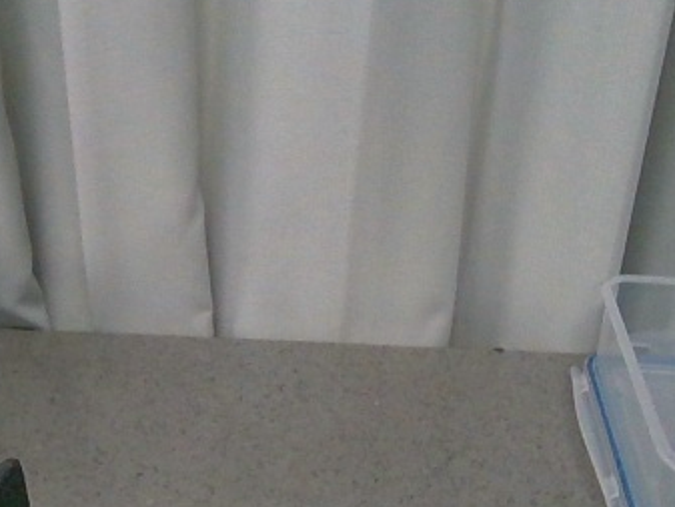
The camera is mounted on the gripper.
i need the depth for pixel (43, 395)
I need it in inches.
About 22.2 in.

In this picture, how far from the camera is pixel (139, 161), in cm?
Its depth is about 56.1 cm.

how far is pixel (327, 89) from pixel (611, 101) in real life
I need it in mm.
The distance is about 191 mm.

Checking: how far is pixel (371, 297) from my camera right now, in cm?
It's about 61.9 cm away.

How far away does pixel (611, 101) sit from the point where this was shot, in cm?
Depth: 55.7 cm.

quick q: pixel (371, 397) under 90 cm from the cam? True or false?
True.

